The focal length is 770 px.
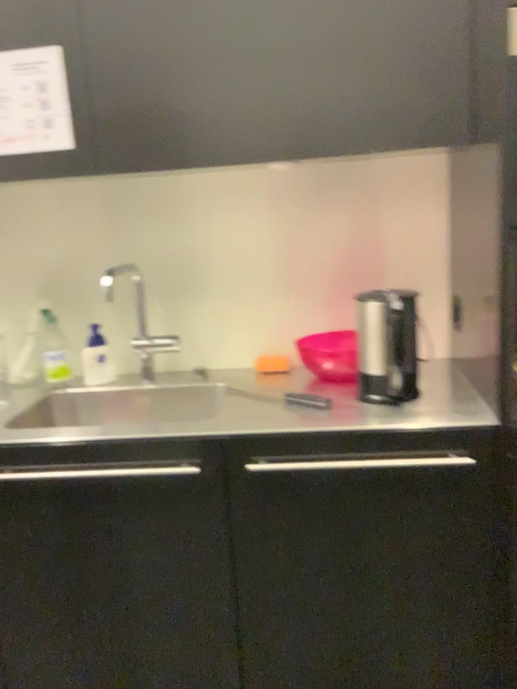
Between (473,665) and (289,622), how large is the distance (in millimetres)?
402

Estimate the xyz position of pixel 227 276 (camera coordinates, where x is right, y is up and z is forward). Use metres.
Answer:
(-0.08, 0.19, 2.13)

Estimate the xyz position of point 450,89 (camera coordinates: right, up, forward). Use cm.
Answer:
(40, 53, 163)

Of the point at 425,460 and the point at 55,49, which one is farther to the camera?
the point at 55,49

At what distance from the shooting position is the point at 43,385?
7.09 feet

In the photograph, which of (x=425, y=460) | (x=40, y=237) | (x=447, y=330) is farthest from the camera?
(x=40, y=237)

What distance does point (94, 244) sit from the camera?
2.15 meters

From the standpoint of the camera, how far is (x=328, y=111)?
1.67 meters

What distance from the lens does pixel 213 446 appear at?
159cm

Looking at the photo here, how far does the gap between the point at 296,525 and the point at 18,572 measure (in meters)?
0.63

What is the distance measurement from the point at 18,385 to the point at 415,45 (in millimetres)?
1379

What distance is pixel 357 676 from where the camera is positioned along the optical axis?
1670 millimetres

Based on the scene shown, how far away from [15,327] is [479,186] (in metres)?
1.33

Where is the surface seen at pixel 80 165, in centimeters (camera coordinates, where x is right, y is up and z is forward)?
(-40, 40, 175)

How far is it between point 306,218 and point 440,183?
0.36 metres

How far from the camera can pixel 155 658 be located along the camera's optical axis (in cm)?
170

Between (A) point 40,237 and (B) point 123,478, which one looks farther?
(A) point 40,237

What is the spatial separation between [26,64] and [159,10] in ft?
1.05

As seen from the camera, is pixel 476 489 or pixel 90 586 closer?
pixel 476 489

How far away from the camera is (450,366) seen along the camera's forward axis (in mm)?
1837

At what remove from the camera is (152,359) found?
2177 mm

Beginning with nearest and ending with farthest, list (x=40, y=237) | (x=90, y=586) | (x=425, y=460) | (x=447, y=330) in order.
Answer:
(x=425, y=460), (x=90, y=586), (x=447, y=330), (x=40, y=237)

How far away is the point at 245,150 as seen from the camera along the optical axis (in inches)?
67.9
